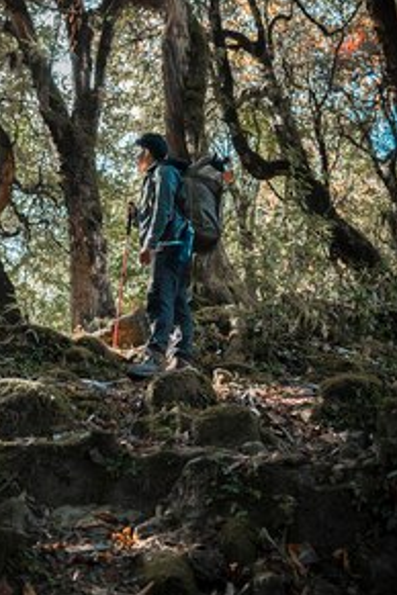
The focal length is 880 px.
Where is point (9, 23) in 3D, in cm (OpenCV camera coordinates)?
(-280, -406, 1258)

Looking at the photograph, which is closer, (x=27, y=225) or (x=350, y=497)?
(x=350, y=497)

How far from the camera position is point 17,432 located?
5726 mm

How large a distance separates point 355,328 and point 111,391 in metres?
3.35

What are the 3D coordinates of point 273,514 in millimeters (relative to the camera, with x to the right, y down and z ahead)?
(391, 1141, 4859)

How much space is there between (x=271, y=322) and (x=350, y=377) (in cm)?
245

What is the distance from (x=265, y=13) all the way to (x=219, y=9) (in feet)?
7.16

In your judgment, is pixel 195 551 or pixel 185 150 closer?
pixel 195 551

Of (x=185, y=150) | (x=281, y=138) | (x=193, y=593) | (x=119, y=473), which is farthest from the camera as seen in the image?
(x=281, y=138)

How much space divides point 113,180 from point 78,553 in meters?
18.2

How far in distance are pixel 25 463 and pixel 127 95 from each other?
1487 cm

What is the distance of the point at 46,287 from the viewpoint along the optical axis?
27009 mm

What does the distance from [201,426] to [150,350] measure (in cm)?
209

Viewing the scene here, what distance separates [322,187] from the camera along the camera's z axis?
14999mm

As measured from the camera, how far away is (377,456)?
5.04m

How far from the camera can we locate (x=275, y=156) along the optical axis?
59.0 feet

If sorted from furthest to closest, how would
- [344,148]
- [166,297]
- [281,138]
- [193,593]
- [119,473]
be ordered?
1. [344,148]
2. [281,138]
3. [166,297]
4. [119,473]
5. [193,593]

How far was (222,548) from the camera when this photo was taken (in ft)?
15.2

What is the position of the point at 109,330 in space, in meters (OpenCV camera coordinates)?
(-1.02, 0.36, 10.06)

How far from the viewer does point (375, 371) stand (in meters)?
7.84

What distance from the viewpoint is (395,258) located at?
14713mm

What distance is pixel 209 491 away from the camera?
4.99 metres
